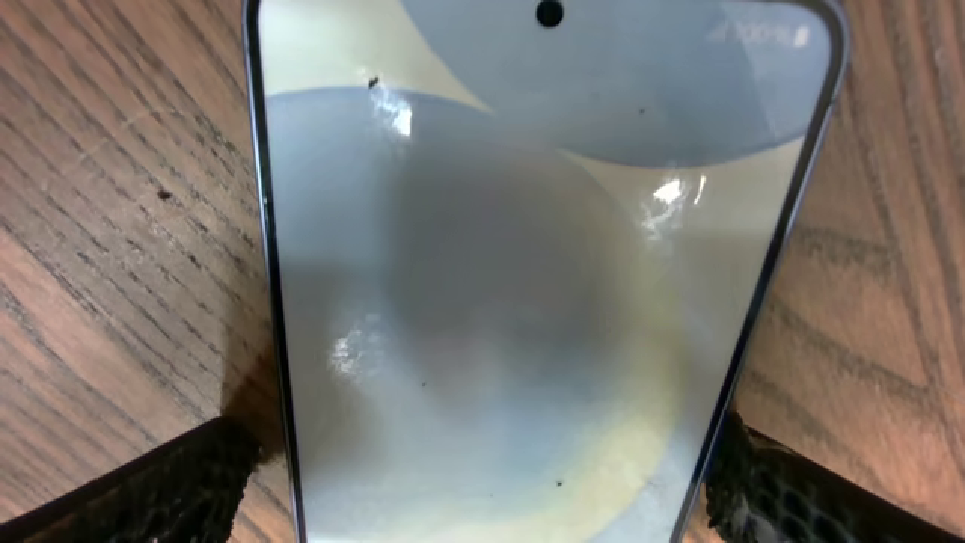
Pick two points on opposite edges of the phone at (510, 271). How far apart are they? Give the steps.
Physical size ≈ 8.5 cm
Edge pixels: (269, 271), (772, 271)
Size in pixels = 772 - 269 = 503 px
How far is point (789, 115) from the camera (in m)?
0.07
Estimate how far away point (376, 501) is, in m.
0.10
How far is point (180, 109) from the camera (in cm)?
7.2
